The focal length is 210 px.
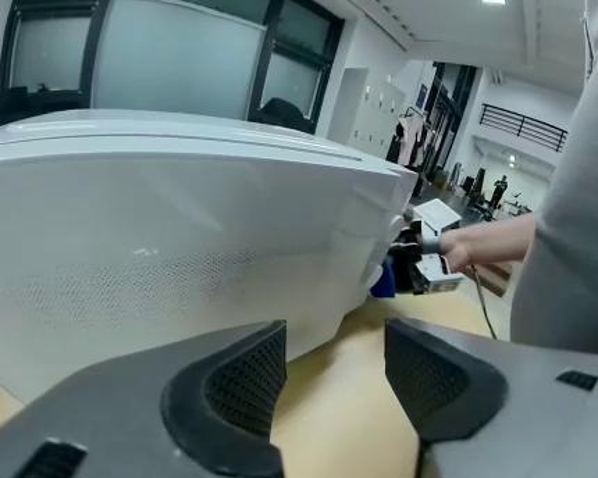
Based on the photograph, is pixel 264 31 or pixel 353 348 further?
pixel 264 31

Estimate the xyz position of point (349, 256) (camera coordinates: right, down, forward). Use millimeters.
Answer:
(47, 17, 194)

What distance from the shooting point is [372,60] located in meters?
2.33

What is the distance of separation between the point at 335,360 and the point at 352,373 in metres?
0.03

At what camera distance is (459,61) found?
1907mm

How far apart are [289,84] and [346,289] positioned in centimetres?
293.8

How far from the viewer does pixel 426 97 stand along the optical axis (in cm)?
333.9

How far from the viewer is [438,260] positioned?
0.920ft

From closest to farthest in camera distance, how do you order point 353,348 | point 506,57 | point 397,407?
point 397,407 → point 353,348 → point 506,57

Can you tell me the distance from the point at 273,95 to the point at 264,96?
0.384 ft

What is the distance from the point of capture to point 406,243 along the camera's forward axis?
1.026ft

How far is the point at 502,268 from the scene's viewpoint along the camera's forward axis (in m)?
1.99

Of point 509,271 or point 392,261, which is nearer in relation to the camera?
point 392,261

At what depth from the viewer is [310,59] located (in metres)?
2.21

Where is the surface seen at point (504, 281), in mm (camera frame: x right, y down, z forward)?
(2534, 614, 1894)

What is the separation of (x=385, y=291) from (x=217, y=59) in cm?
267.2

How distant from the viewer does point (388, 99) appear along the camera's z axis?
2.31 metres

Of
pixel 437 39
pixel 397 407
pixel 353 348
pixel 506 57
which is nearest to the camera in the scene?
pixel 397 407

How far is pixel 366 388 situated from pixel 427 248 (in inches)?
8.95

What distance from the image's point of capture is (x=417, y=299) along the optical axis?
0.42 metres

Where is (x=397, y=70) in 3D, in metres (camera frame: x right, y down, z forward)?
(1.547, -2.838, 2.619)

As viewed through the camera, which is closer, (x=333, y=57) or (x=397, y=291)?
(x=397, y=291)

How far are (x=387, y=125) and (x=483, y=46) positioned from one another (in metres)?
1.96
